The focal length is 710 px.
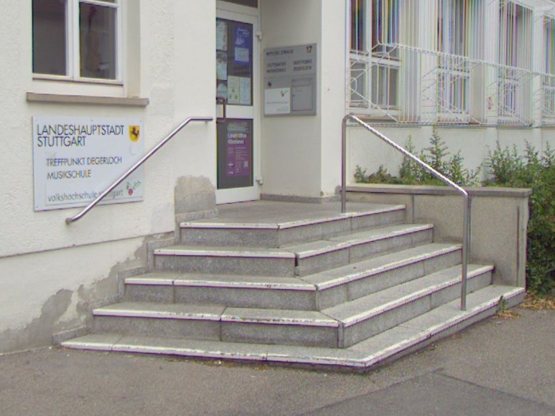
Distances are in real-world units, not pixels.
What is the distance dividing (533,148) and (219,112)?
8.52 meters

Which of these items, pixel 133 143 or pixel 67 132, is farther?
pixel 133 143

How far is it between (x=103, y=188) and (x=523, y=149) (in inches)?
397

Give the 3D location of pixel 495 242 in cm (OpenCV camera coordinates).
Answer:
(215, 32, 759)

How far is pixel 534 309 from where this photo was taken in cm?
714

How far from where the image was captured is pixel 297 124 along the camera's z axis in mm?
8079

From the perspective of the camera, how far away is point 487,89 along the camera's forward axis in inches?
472

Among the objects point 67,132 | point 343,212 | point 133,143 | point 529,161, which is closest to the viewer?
point 67,132

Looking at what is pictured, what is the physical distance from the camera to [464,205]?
7708 millimetres

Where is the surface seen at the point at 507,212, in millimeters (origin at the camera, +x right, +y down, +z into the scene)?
(2251, 35, 7538)

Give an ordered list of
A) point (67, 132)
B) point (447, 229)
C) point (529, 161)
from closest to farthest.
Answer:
point (67, 132) < point (447, 229) < point (529, 161)

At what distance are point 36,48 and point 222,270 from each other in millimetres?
2786

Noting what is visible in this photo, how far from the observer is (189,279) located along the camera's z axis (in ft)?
18.1

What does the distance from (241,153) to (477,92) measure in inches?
201

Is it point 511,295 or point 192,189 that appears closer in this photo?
point 192,189

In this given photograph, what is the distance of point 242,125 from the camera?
8.35 metres

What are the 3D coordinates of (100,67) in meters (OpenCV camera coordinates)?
(-1.65, -1.26, 6.38)

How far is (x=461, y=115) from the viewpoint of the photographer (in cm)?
958

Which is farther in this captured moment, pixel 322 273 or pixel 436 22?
pixel 436 22

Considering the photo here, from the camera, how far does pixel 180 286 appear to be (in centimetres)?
554

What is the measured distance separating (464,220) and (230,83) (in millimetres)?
2892

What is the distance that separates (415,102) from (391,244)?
80.8 inches

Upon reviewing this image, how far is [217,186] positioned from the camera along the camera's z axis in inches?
312
